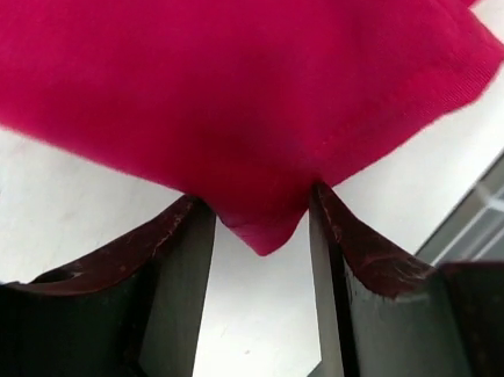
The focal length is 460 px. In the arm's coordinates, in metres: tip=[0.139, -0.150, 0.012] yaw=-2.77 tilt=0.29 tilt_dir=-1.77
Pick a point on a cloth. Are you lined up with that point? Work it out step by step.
Cloth: at (230, 30)
Where the gripper would land: (260, 193)
Offset right in the image ≈ -0.006 m
Offset up in the image ≈ 0.056 m
Image right, in the arm's axes = (cos(yaw), sin(yaw)) = (cos(-2.77), sin(-2.77)) = (-0.932, -0.363)
Image up, in the arm's axes = (-sin(yaw), cos(yaw)) = (0.363, -0.932)
Move = offset right × image right + offset up × image up = -0.006 × (-0.932, -0.363) + 0.056 × (0.363, -0.932) = (0.026, -0.050) m
Goal = tip + move = (0.139, -0.150) + (0.026, -0.050) = (0.165, -0.200) m
Length of the move = √(0.026² + (-0.050)²) = 0.056 m
Lined up (within 0.02 m)? 0.056 ≥ 0.02, so no
